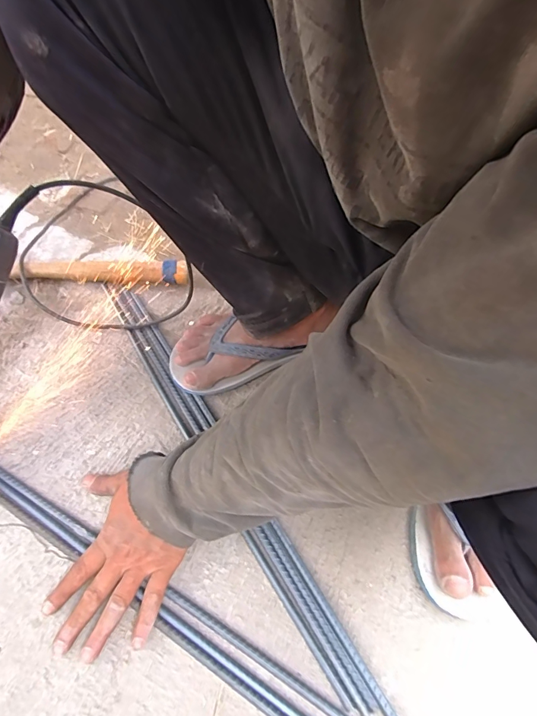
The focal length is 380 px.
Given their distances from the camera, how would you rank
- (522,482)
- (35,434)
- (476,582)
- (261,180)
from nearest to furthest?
(522,482) → (261,180) → (476,582) → (35,434)

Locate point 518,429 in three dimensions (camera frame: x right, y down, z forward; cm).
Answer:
(7.9, 2.3, 12.6)

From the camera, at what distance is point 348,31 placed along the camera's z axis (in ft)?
0.518

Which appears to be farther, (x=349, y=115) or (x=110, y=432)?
(x=110, y=432)

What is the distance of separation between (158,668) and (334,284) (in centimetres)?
39.3

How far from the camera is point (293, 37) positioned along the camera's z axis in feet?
0.597

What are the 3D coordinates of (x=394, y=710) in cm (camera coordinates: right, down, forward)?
(11.0, 31.1, 34.3)

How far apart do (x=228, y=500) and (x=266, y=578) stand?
16.0 cm

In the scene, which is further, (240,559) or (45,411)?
(45,411)

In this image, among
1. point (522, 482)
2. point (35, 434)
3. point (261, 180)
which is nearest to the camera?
point (522, 482)

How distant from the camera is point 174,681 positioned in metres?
0.343

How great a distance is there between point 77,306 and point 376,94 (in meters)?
0.526

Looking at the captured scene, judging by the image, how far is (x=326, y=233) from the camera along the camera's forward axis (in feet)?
1.041

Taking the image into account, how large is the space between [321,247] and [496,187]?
217mm

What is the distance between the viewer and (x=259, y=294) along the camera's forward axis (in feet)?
1.414

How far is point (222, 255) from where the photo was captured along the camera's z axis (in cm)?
37.8

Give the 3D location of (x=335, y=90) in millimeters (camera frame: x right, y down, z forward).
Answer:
(29, -120, 173)

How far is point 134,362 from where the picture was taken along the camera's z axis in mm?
524

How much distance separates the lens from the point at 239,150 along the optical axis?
27.5 centimetres

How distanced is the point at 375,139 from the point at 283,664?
428 millimetres

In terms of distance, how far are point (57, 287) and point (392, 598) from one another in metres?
0.611

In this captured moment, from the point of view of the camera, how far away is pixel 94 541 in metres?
0.380
